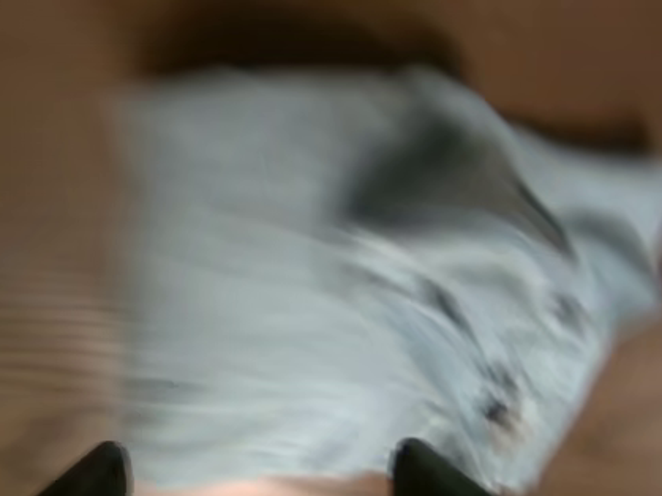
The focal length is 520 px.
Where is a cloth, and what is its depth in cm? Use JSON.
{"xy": [392, 275], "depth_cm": 23.6}
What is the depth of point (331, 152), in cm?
21.9
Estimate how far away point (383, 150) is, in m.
0.221
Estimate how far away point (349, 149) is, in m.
0.219
